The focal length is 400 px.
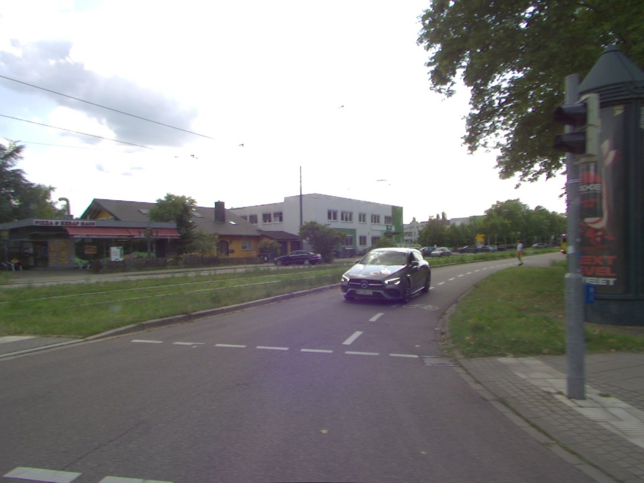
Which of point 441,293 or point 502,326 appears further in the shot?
point 441,293

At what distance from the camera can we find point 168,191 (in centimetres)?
3981

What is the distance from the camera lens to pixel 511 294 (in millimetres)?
11565

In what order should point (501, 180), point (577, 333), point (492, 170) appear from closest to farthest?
1. point (577, 333)
2. point (492, 170)
3. point (501, 180)

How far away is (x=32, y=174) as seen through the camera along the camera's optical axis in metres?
51.5

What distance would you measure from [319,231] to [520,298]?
110ft

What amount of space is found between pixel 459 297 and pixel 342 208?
2055 inches

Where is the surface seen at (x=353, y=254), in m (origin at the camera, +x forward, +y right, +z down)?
(58.65, 4.72, 1.93)

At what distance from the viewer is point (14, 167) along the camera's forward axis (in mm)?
49903

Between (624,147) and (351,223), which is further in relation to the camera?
(351,223)

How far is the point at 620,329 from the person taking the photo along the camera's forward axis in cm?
733

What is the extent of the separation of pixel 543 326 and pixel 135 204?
1898 inches

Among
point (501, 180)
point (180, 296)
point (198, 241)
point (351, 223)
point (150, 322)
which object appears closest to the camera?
point (150, 322)

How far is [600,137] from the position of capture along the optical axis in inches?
152

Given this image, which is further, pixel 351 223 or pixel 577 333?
pixel 351 223

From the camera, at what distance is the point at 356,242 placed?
67255 mm

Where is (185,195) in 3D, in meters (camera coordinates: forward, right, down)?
(41.33, -14.40, -4.64)

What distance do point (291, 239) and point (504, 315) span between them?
4662cm

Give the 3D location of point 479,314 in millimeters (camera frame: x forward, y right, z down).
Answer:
(7892, 3131, 1404)

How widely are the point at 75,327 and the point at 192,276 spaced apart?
1289 centimetres

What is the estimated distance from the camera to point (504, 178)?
22865 mm

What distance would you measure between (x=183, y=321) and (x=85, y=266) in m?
30.6

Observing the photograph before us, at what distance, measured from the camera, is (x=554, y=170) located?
70.2 feet
